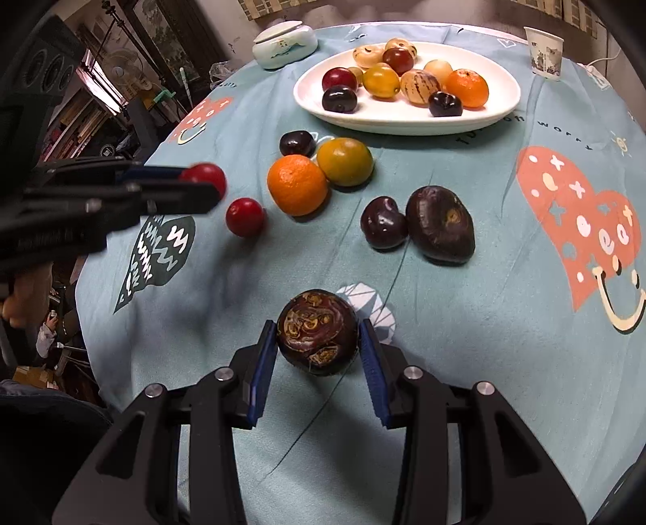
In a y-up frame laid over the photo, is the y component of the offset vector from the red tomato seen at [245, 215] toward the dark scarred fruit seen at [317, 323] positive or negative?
negative
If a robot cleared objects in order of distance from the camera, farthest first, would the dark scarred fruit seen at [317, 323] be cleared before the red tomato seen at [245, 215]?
no
